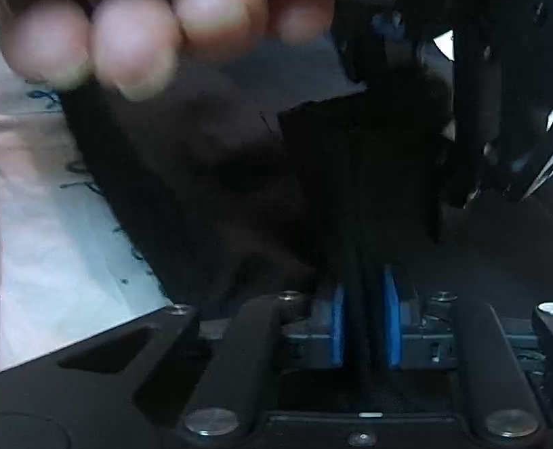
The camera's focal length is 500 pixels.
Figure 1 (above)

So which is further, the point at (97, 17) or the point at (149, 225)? The point at (149, 225)
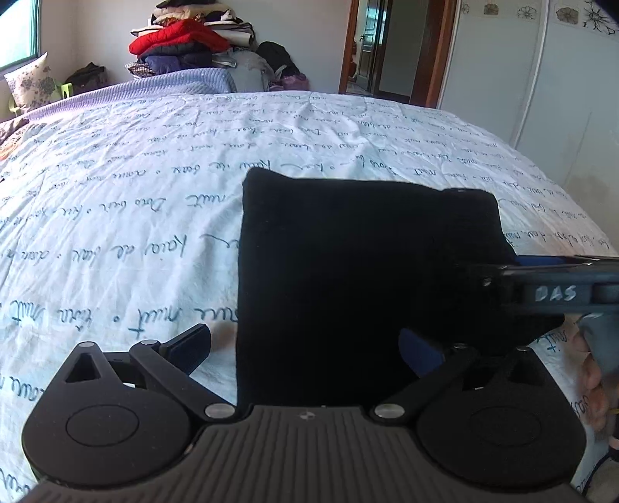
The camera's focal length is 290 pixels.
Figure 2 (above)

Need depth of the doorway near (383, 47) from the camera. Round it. 123 inches
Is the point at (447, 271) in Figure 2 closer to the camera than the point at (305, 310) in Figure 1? No
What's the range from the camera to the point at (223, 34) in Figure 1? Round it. 4 inches
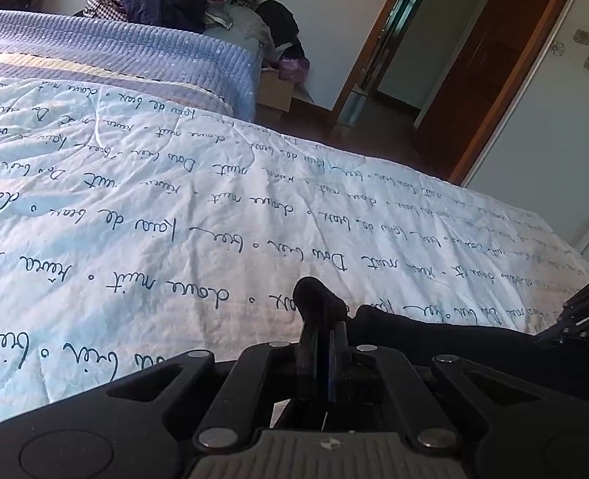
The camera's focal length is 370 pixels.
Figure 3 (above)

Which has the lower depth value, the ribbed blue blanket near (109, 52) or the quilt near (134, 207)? The quilt
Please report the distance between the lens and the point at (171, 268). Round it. 11 inches
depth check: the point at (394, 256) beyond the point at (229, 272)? Yes
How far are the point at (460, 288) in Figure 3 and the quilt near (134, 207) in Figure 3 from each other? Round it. 14 inches
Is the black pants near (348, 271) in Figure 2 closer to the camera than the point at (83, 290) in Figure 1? No
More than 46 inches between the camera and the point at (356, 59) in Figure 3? Yes
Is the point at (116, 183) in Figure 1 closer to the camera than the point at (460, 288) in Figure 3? Yes
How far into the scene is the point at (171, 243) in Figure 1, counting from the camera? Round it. 5 inches
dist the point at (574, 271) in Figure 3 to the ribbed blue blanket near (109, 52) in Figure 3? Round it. 45 inches
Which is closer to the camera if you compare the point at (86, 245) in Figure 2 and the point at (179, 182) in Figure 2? The point at (86, 245) in Figure 2
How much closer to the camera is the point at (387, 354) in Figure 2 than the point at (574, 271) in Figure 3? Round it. 18 inches
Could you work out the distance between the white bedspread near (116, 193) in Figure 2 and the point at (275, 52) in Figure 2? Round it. 89 inches
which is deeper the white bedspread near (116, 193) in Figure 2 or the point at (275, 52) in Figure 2 The point at (275, 52) in Figure 2
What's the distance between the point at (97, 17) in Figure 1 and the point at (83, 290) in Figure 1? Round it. 3 inches
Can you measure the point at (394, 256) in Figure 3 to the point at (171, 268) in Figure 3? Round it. 10 inches
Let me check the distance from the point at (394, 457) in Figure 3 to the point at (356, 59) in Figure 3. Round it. 101 inches
